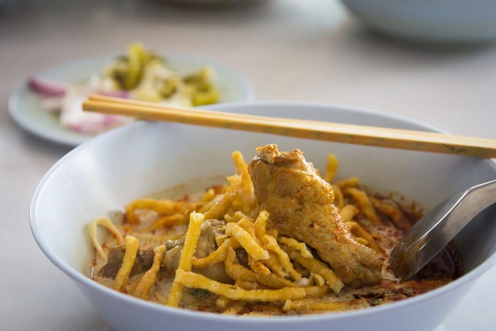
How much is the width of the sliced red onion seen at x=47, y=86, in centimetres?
Approximately 1.0cm.

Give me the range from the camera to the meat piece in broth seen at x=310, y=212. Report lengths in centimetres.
Around 34.1cm.

